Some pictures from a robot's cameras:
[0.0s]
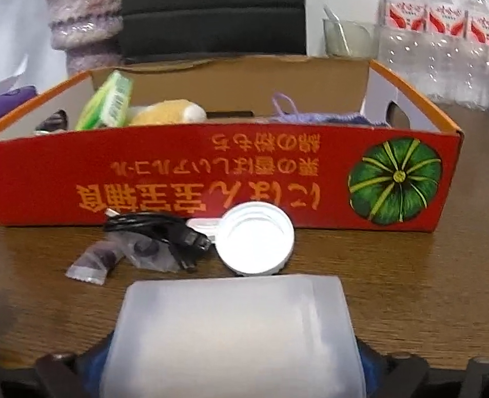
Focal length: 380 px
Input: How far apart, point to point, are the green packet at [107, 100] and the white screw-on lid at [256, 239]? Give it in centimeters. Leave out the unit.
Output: 15
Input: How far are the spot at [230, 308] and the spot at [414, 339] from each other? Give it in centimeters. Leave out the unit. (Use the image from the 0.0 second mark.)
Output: 10
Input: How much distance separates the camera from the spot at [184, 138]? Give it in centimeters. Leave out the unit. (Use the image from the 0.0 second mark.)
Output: 21
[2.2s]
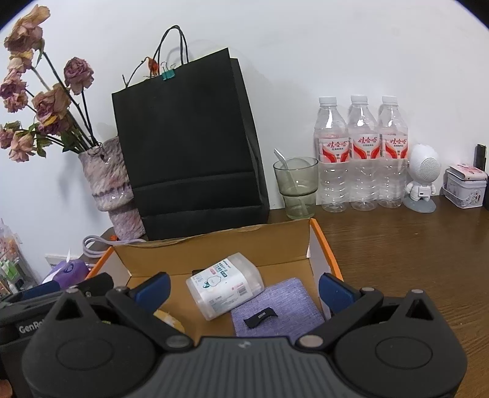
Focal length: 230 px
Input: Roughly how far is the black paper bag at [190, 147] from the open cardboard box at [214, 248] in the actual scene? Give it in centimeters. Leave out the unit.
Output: 17
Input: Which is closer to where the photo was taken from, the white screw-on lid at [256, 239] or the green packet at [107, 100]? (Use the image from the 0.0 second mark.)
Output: white screw-on lid
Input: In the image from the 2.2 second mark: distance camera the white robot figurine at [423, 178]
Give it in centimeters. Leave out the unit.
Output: 34
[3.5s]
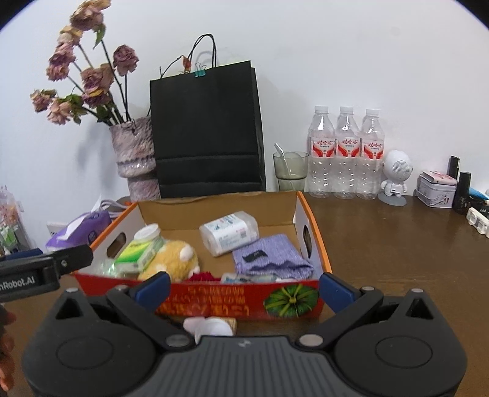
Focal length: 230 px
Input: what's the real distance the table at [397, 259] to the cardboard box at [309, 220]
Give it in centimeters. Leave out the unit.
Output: 17
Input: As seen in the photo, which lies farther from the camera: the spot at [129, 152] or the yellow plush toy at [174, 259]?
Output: spot at [129, 152]
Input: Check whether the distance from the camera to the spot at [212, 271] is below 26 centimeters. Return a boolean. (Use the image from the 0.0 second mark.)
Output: True
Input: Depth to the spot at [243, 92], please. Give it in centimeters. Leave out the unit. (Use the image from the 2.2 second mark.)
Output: 33
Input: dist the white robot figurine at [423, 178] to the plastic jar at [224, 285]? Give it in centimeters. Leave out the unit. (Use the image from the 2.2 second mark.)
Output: 42
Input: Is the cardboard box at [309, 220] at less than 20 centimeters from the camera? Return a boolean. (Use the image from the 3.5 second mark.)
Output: False
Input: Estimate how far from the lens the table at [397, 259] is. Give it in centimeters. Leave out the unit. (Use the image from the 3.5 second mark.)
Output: 31
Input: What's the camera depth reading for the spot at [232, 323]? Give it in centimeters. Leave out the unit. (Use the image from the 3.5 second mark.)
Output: 24
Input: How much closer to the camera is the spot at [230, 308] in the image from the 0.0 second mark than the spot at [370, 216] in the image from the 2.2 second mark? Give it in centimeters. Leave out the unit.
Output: 28
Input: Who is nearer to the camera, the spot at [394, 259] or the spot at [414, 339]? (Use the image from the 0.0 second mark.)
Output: spot at [414, 339]
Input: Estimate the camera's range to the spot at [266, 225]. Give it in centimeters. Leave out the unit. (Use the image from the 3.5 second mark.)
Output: 44
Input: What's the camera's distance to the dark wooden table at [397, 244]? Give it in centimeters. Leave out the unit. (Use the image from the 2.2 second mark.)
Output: 31
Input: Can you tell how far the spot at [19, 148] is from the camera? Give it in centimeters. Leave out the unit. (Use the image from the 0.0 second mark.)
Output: 21
